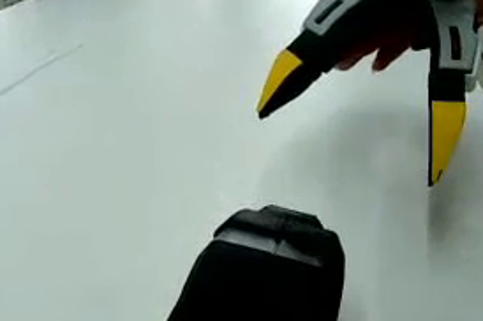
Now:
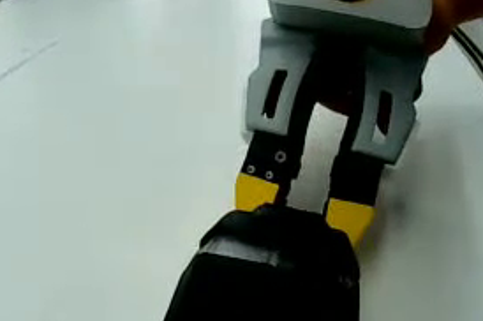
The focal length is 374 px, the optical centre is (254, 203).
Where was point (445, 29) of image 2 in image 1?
moved
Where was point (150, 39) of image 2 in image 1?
[175, 47]
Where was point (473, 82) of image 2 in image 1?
[480, 103]
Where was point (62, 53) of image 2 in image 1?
[89, 55]
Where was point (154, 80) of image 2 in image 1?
[177, 87]
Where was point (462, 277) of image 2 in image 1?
[453, 285]
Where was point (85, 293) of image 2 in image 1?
[108, 279]
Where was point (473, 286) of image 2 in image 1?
[462, 294]
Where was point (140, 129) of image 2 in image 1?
[163, 133]
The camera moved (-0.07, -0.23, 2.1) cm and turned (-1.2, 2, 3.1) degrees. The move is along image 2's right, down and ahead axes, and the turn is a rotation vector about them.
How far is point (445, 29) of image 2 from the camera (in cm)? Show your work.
Same point in image 1: it moved, so can't triangulate
Estimated depth: about 19.1 cm
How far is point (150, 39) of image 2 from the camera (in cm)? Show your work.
Same point in image 1: (175, 47)
Lens distortion: too large to triangulate
Estimated depth: about 43.3 cm
